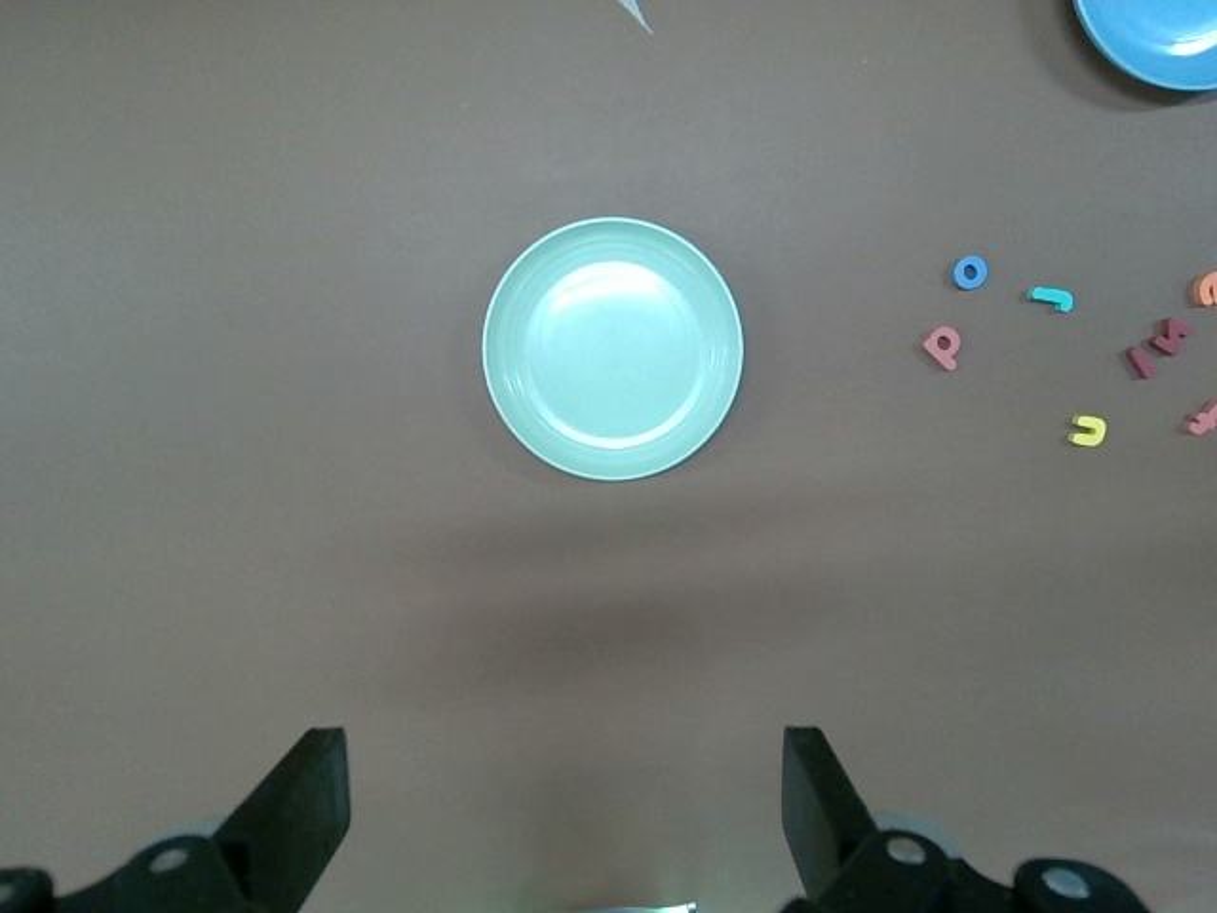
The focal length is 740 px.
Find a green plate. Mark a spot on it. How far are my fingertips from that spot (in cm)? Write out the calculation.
Where the fingertips would meet: pixel (568, 743), depth ≈ 16.4 cm
Green plate: pixel (611, 337), depth ≈ 57.5 cm
Ahead = object depth − fingertip depth = 57.5 − 16.4 = 41.1 cm
Right of the fingertips ≈ 0.8 cm
Down from the fingertips ≈ -16.1 cm
Straight-line distance = √(ahead² + right² + down²) = √(41.1² + 0.8² + (-16.1)²) = 44.1 cm
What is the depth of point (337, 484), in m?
0.600
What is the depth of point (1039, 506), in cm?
60.0
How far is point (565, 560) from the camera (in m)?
0.609
